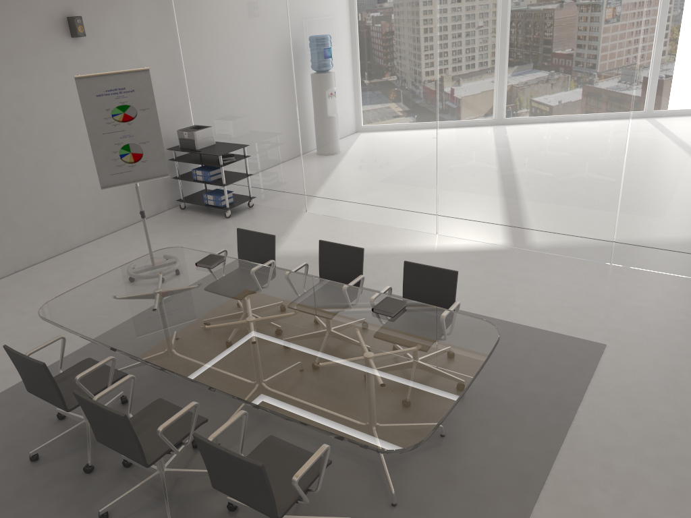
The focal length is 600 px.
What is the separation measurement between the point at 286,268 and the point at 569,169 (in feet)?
9.84

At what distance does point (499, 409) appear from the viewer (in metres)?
4.04

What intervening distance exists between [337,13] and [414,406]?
4.94 m

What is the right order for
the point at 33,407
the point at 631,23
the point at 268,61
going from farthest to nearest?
the point at 268,61 > the point at 631,23 > the point at 33,407

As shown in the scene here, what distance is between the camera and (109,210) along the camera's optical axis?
7.53 meters

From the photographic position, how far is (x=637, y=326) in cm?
487

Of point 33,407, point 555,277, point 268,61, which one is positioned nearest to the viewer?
point 33,407

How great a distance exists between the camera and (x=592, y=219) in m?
5.86

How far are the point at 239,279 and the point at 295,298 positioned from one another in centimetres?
57

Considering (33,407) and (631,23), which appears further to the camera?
(631,23)

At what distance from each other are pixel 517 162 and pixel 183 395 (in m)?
3.90

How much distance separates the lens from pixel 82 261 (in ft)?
22.4

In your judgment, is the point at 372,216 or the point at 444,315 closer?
the point at 444,315

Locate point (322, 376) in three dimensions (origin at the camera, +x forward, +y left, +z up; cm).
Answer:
(328, 12, -64)

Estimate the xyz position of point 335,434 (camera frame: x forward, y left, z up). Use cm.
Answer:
(285, 5, -83)

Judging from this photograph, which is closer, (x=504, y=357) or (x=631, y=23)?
(x=504, y=357)

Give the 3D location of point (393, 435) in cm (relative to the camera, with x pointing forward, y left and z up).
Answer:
(281, -23, -83)

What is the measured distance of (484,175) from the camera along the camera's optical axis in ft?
20.7

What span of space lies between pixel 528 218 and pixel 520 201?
0.20 metres

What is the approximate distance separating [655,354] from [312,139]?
4.52 meters

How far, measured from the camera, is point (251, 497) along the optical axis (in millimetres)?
2788

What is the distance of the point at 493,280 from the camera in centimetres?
576

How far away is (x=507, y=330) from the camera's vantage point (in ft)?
16.2
